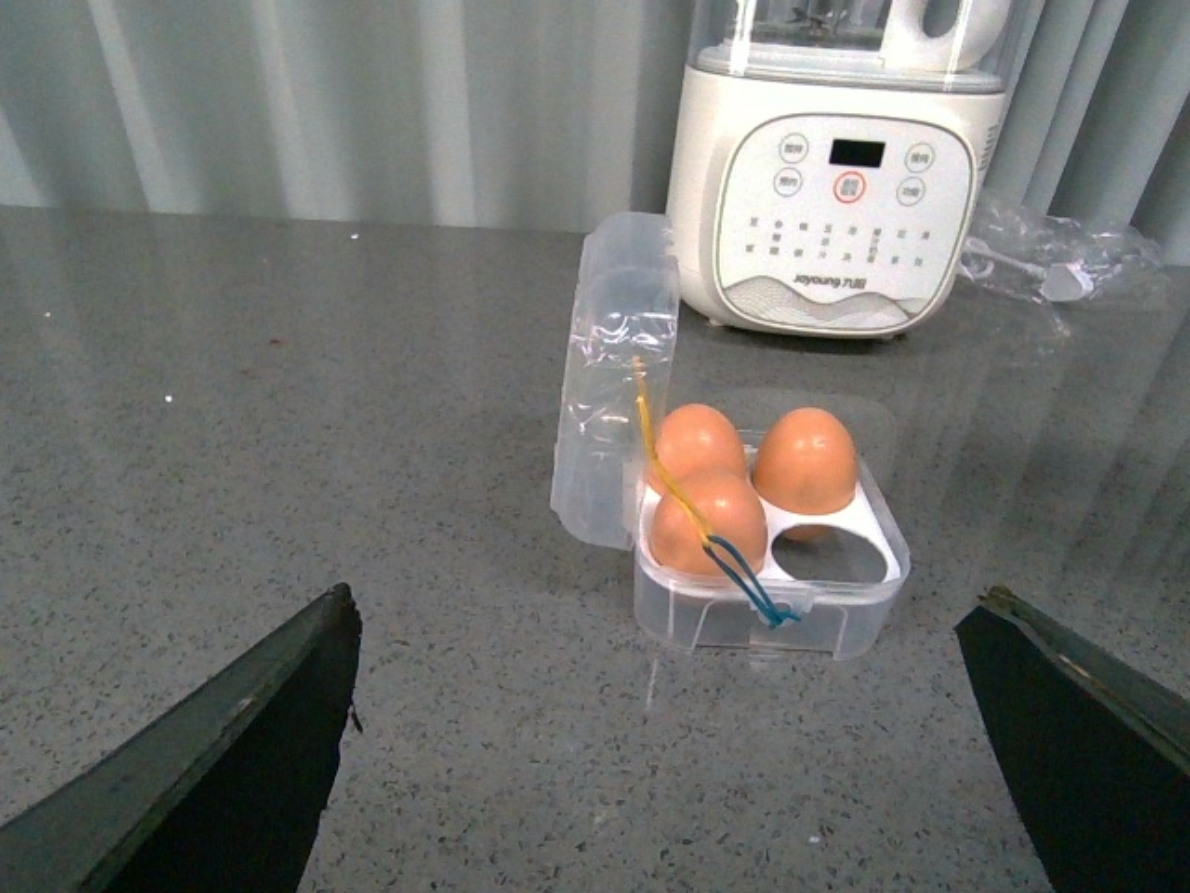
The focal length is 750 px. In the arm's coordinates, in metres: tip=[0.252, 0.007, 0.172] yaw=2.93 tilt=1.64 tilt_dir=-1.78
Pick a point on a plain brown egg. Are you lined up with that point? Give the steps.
Plain brown egg: pixel (807, 460)
Spot straight below the gripper: below the image
Offset right in the image ≈ 0.080 m
Offset up in the image ≈ 0.186 m
Image right, in the arm's axes = (cos(yaw), sin(yaw)) = (cos(2.93), sin(2.93)) = (-0.978, 0.210)
Image up, in the arm's axes = (-sin(yaw), cos(yaw)) = (-0.210, -0.978)
Move = offset right · image right + offset up · image up = 0.080 · (-0.978, 0.210) + 0.186 · (-0.210, -0.978) = (-0.117, -0.165) m
Target = tip + move = (0.252, 0.007) + (-0.117, -0.165) = (0.135, -0.158) m
Length of the move = √((-0.117)² + (-0.165)²) = 0.202 m
Lined up (within 0.02 m)? 0.202 ≥ 0.02, so no
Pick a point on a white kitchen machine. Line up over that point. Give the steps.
White kitchen machine: pixel (841, 119)
Spot straight below the gripper: below the image
Offset right in the image ≈ 0.136 m
Offset up in the image ≈ 0.391 m
Image right, in the arm's axes = (cos(yaw), sin(yaw)) = (cos(2.93), sin(2.93)) = (-0.978, 0.210)
Image up, in the arm's axes = (-sin(yaw), cos(yaw)) = (-0.210, -0.978)
Move = offset right · image right + offset up · image up = 0.136 · (-0.978, 0.210) + 0.391 · (-0.210, -0.978) = (-0.215, -0.354) m
Target = tip + move = (0.252, 0.007) + (-0.215, -0.354) = (0.037, -0.347) m
Length of the move = √((-0.215)² + (-0.354)²) = 0.414 m
Lined up before the move (within 0.02 m)? 0.414 ≥ 0.02, so no
